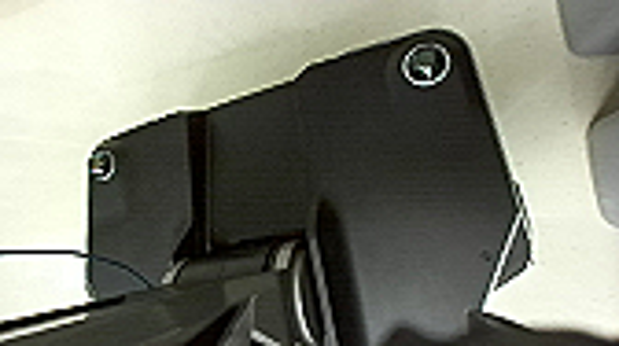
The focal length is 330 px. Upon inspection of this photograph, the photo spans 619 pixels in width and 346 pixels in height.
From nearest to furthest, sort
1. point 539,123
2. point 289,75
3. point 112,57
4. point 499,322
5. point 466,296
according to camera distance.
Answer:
point 499,322 < point 466,296 < point 539,123 < point 289,75 < point 112,57

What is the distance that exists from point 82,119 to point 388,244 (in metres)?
0.970

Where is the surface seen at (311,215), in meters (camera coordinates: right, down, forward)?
(0.003, 0.052, 0.404)

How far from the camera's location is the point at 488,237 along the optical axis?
36.7 cm

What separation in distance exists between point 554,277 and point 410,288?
14.08 inches

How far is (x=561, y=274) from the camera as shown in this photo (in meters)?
0.565

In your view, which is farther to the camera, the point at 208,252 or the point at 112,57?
the point at 112,57

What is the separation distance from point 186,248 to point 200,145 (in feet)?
0.547

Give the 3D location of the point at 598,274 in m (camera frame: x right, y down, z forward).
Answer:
(0.479, 0.169, 0.549)

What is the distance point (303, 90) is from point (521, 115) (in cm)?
42.1

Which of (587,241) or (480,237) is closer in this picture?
(480,237)

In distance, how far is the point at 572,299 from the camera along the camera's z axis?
556mm

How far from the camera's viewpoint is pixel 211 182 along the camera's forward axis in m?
0.535

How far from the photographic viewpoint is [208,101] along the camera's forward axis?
32.94 inches

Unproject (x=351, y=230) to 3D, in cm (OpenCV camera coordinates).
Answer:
(5.3, 7.0, 40.6)

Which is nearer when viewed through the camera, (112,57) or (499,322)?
(499,322)

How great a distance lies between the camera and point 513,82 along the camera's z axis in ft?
2.018

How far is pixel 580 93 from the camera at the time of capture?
58.1 centimetres

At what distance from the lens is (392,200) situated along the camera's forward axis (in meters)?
0.401

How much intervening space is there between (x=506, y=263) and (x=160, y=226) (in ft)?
1.543

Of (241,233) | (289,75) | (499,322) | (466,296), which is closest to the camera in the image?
(499,322)

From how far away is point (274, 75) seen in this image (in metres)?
0.786

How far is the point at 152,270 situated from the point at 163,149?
0.625 ft
